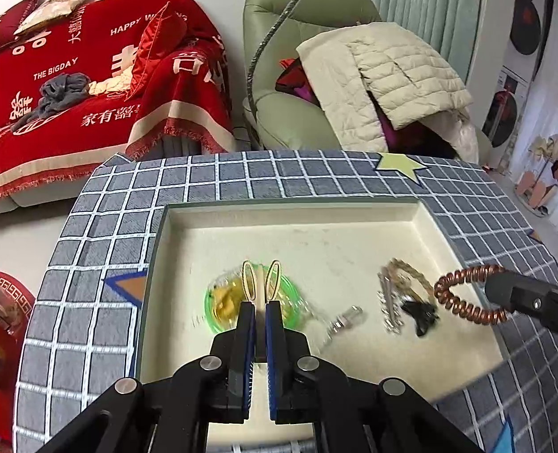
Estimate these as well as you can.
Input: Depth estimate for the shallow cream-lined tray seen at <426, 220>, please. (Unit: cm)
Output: roughly 29.0 centimetres
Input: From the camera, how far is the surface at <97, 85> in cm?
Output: roughly 94.5 centimetres
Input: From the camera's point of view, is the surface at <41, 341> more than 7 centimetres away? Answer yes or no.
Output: yes
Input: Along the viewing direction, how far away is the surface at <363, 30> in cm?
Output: roughly 66.1 centimetres
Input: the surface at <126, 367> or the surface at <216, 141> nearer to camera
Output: the surface at <126, 367>
